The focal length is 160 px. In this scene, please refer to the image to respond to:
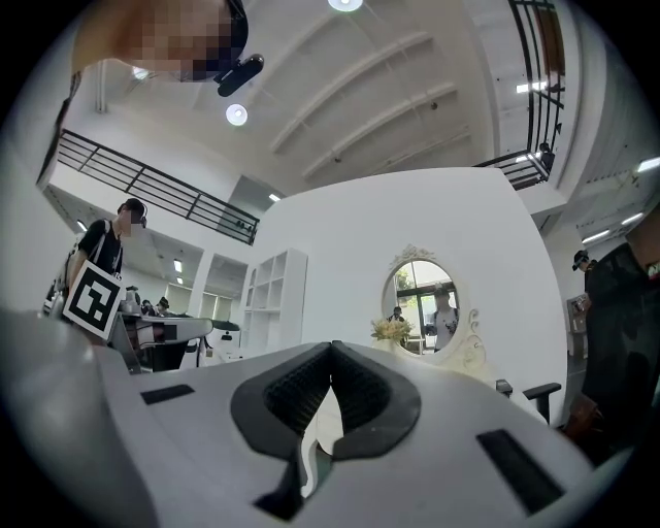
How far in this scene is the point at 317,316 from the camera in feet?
4.489

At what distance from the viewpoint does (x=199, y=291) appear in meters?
2.399

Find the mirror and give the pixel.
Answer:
(425, 300)

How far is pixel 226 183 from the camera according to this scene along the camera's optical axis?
141.39 inches

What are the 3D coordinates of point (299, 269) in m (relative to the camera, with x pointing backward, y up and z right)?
(-1.613, -0.048, -0.326)

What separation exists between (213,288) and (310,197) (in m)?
4.165

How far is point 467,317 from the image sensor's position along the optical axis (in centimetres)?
61.6

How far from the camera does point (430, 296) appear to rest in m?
0.823

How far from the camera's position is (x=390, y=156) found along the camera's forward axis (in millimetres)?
4308

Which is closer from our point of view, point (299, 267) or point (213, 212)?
point (299, 267)

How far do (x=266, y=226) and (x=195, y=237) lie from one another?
1513mm

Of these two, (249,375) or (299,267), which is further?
(299,267)

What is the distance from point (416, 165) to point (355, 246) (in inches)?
198.45

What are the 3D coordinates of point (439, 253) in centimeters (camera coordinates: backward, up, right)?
(-84.0, 7.3, 66.8)

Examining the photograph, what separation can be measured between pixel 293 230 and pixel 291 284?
3.312 ft

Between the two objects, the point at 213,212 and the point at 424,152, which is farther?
the point at 424,152

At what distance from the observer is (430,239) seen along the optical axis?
2.959 feet

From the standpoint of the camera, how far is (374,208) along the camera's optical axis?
4.286 feet
